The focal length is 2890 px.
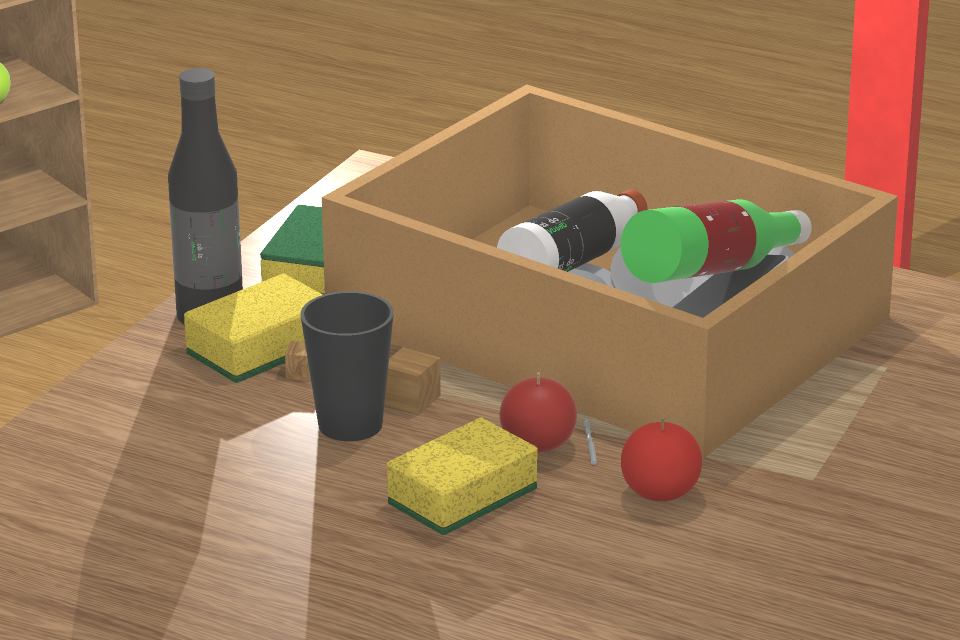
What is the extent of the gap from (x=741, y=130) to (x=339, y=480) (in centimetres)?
243.3

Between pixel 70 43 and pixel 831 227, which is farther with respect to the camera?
pixel 70 43

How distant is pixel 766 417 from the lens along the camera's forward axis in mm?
2411

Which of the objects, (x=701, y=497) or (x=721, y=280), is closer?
(x=701, y=497)

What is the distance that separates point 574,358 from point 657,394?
0.083 metres

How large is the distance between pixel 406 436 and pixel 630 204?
34.0 centimetres

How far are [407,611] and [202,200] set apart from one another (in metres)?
0.494

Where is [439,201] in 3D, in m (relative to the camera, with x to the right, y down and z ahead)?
(-0.037, -0.108, 2.633)

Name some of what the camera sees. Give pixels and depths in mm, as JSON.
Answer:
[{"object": "bottle", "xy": [203, 201], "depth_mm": 2491}]

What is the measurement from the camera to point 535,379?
2354mm

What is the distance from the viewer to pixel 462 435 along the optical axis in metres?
2.312

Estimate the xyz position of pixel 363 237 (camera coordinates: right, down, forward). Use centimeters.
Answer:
(-10.1, -7.1, 249.7)

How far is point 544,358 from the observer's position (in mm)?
2420

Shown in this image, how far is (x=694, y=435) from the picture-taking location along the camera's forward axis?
2350mm

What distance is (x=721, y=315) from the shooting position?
7.602 ft

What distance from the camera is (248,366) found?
8.095ft

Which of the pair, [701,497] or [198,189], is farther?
[198,189]

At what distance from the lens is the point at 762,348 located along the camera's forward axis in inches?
93.79
